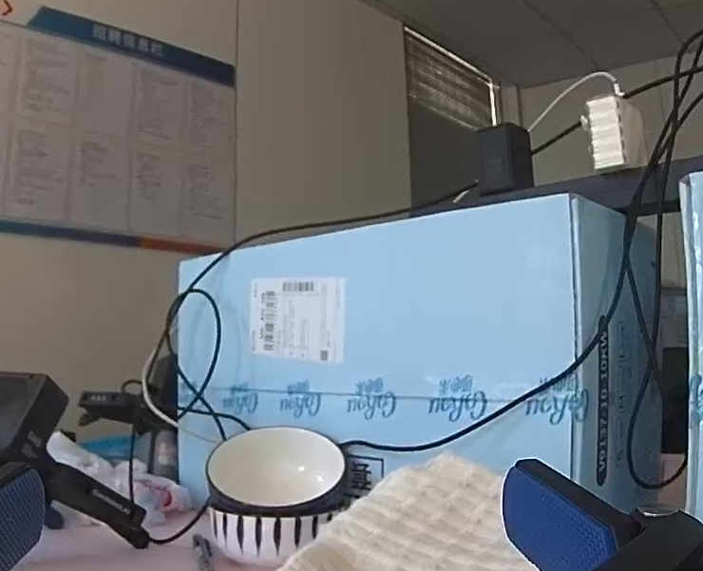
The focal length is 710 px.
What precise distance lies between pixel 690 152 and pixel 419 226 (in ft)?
12.459

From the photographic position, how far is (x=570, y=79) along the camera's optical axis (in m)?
4.339

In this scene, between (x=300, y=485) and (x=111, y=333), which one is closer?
(x=300, y=485)

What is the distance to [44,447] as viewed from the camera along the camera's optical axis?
0.489m

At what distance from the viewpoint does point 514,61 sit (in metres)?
4.119

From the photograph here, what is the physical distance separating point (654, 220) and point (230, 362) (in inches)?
16.57

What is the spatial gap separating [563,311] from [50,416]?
1.248 ft

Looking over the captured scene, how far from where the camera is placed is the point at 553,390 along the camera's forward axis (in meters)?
0.456

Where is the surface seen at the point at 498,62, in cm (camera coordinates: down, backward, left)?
(-135.9, -414.8, -91.7)

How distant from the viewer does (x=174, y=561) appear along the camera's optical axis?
53.4 centimetres

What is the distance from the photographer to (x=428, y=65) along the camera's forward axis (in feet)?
12.586

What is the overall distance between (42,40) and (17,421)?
1.961 metres

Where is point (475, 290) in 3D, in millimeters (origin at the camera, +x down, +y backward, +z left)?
(3, -508, -90)

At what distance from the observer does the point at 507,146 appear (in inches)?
24.10

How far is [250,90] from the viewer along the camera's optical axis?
275.5 cm

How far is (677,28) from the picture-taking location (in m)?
3.542

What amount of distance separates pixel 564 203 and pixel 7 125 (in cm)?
195.3

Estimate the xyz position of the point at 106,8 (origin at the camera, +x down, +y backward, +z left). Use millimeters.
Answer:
(-980, -2249, 838)

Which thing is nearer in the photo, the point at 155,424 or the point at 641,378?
the point at 641,378

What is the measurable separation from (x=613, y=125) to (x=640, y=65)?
4.050m

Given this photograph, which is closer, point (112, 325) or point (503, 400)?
point (503, 400)

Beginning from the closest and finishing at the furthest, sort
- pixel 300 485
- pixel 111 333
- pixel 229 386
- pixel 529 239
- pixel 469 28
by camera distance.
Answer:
pixel 529 239
pixel 300 485
pixel 229 386
pixel 111 333
pixel 469 28

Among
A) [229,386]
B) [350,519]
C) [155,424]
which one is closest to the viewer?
[350,519]
